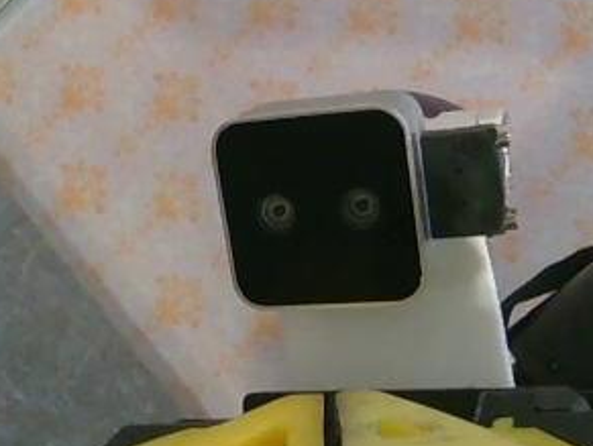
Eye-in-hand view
how far between the spot at 406,106 and the spot at 62,418
(in centimeters)
45.3 centimeters

Estimate how far from the lens the spot at 386,237 is. (in centimeters)
15.9 centimeters

How far off is the spot at 463,438 from whoever took this picture? (in centimeters)
7.9 centimeters

Which is at less depth: the spot at 406,106 or the spot at 214,365?
the spot at 406,106

Am I right that the spot at 490,100 is closer to the camera than the spot at 62,418, or not? (yes/no)
no

Determine whether the spot at 127,212 is positioned at a distance of less than 100 centimeters from the camera. (yes/no)
yes

Not the pixel distance, the real one: how far is the spot at 463,438 from the spot at 214,365? (in centimeters)
67.7 centimeters

